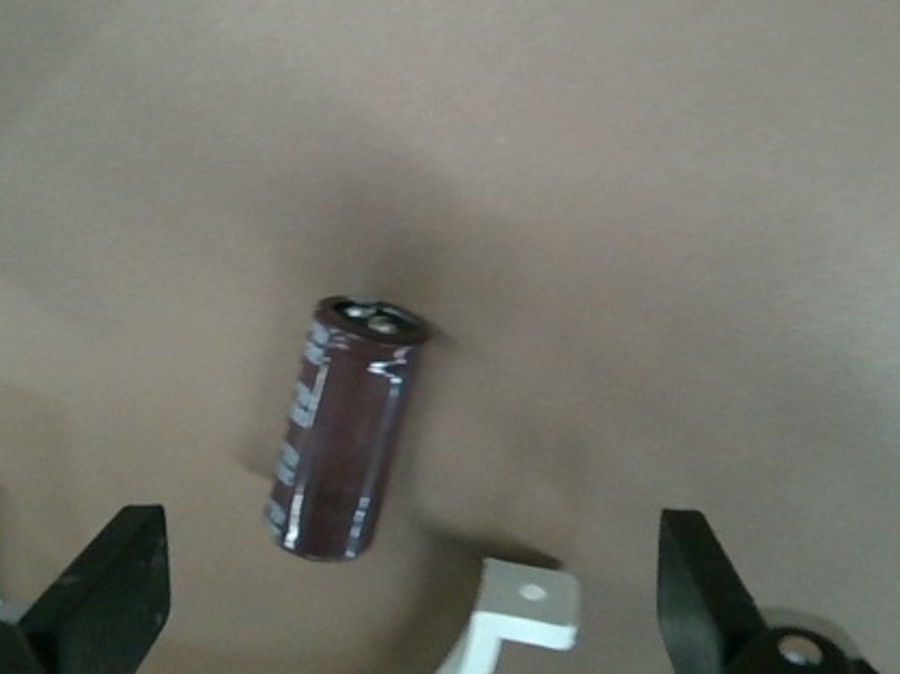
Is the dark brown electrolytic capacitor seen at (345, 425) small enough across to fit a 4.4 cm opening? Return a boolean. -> True
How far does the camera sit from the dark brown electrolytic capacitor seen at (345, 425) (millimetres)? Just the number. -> 203
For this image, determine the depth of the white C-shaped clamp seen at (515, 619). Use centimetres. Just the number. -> 21.0
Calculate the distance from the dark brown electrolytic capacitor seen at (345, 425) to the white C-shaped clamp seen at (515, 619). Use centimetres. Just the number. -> 6.6
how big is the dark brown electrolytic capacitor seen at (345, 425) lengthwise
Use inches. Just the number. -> 2.6
